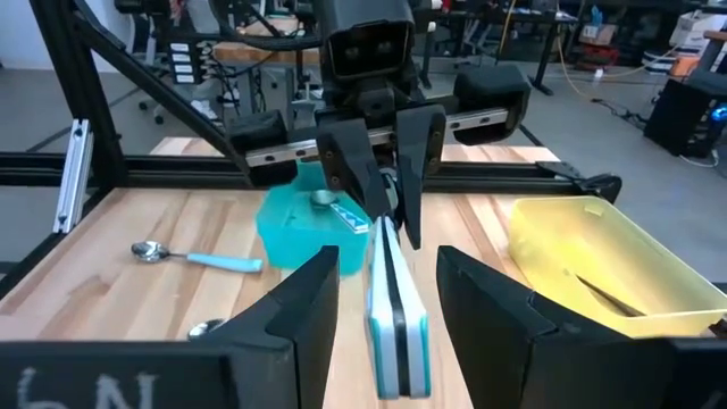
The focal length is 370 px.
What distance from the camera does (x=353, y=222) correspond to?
0.392m

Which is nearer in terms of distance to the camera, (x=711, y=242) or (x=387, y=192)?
(x=387, y=192)

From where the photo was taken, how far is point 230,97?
1.641 meters

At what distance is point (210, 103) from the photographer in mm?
1678

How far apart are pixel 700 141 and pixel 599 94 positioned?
4.826 feet

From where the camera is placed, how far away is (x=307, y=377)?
0.208 ft

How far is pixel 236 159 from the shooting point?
0.230 metres

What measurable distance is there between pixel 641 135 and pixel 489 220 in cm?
346.5

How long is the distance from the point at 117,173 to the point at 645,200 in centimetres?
268.8

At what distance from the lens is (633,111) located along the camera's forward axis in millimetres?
3527

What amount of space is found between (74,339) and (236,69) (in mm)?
1420

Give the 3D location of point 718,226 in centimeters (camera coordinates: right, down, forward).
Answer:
(197.2, 13.4, 202.5)

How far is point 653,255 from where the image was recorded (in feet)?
1.290

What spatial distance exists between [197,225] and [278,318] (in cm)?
46.5

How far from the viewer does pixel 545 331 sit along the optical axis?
0.203 ft

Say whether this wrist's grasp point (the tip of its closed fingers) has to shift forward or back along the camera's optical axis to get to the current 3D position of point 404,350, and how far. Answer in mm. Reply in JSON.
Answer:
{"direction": "back", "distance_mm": 26}

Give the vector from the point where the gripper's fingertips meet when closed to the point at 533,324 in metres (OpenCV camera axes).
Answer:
(0.019, 0.003, -0.045)

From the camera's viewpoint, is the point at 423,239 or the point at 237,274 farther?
the point at 423,239

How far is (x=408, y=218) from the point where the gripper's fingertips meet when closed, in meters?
0.088

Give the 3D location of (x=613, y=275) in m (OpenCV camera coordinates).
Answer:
(0.300, 0.087, 0.436)

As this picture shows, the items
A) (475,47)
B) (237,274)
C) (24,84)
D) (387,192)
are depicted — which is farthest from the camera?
(475,47)

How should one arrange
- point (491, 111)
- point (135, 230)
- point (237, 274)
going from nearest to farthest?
point (491, 111) → point (237, 274) → point (135, 230)

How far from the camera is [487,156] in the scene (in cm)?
70.9

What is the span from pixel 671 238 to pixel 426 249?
6.966 feet

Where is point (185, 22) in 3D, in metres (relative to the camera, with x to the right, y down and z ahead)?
(-0.750, -0.770, 1.570)

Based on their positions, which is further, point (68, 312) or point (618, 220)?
point (618, 220)

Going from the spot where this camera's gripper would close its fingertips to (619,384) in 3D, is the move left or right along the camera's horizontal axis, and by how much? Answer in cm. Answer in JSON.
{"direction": "right", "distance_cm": 2.1}
